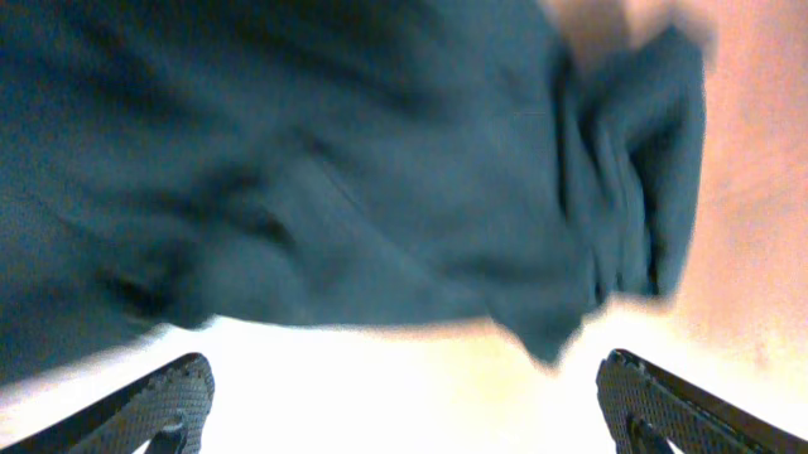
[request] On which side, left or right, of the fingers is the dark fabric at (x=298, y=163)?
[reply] Left, that's it.
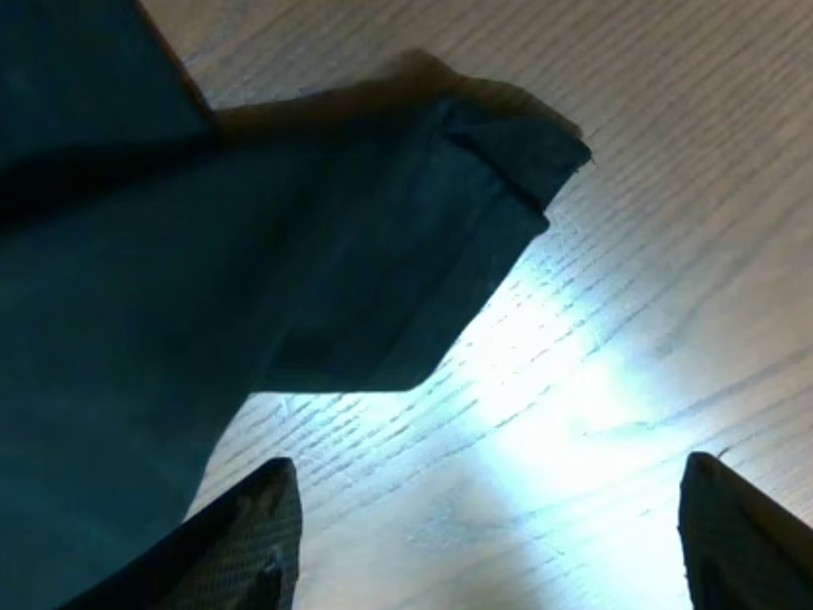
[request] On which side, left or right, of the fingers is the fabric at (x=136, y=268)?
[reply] Left, that's it.
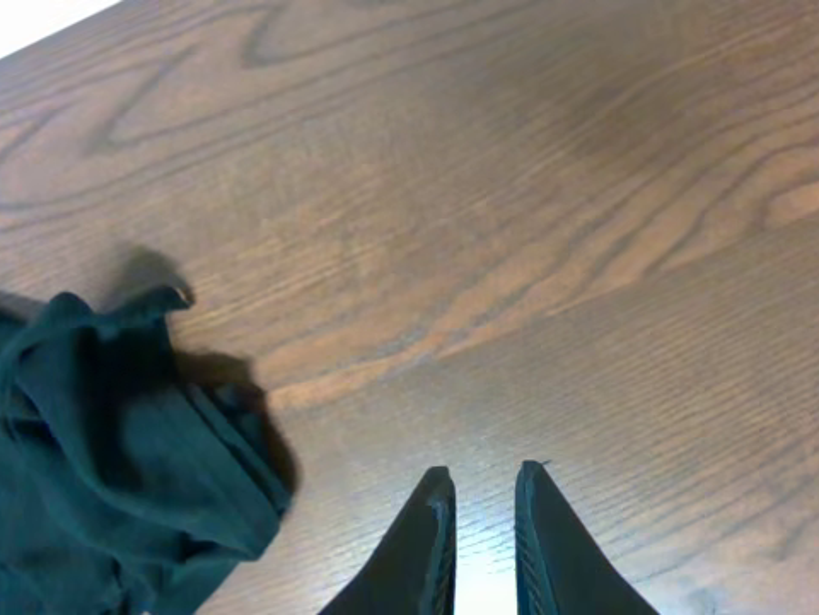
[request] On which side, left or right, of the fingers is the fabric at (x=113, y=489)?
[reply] Left, that's it.
